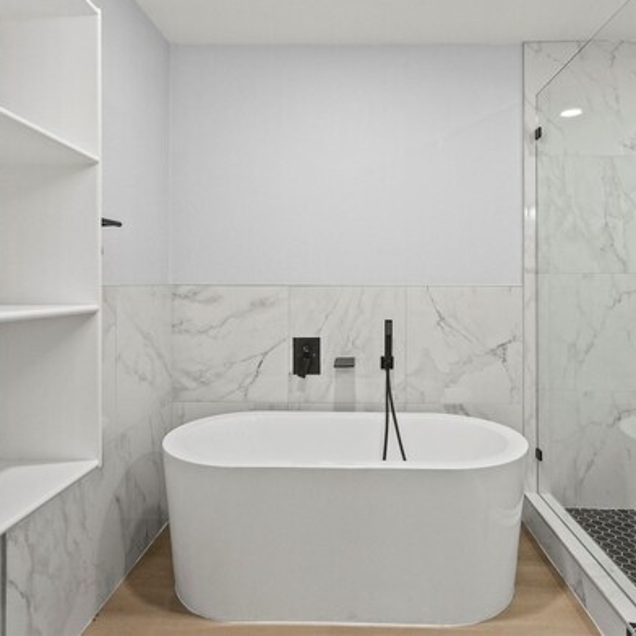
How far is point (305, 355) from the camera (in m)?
2.658
